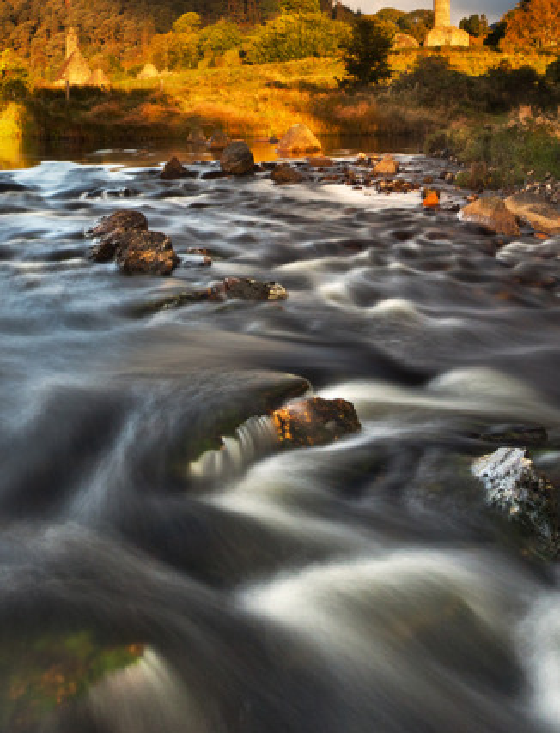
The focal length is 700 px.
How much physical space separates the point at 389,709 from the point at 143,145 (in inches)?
1140

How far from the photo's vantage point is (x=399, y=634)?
250 cm

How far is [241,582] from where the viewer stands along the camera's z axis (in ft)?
8.92

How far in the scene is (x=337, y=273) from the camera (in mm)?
8262

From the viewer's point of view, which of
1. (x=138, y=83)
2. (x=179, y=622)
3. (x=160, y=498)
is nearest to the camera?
(x=179, y=622)

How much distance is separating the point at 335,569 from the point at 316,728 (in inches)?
31.9

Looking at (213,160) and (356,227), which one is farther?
(213,160)

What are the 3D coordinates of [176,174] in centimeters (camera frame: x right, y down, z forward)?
(-257, -480, 1749)

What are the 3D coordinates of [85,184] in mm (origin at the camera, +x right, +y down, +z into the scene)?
(-4368, -4115, 15997)

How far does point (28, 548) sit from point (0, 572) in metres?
0.23

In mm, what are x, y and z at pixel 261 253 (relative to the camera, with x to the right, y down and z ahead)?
(-235, -1530, 9406)

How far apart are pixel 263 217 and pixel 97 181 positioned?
627 centimetres

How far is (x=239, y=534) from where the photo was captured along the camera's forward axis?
9.85 feet

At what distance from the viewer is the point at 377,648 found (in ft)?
8.03

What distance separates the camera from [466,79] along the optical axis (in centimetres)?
3692

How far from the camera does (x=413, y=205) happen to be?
42.3ft

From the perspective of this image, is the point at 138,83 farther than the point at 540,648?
Yes

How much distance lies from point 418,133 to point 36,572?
105 feet

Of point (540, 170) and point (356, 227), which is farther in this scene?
point (540, 170)

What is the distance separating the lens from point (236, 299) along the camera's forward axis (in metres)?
6.61

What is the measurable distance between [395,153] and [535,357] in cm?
1915

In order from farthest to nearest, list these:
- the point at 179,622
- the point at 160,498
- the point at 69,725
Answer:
the point at 160,498 > the point at 179,622 > the point at 69,725

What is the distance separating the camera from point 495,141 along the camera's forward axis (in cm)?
1611
